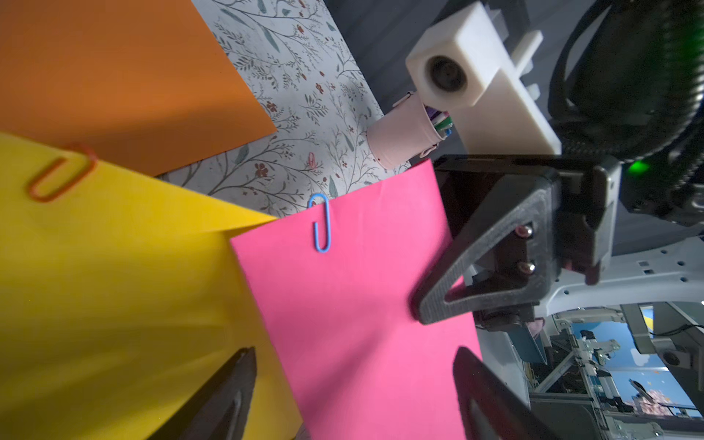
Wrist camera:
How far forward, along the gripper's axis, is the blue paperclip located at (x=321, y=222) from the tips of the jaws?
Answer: 2.5 centimeters
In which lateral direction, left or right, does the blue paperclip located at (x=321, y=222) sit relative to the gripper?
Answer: left
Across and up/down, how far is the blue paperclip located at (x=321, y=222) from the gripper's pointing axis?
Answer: left 1.2 centimeters; up 4.3 centimeters
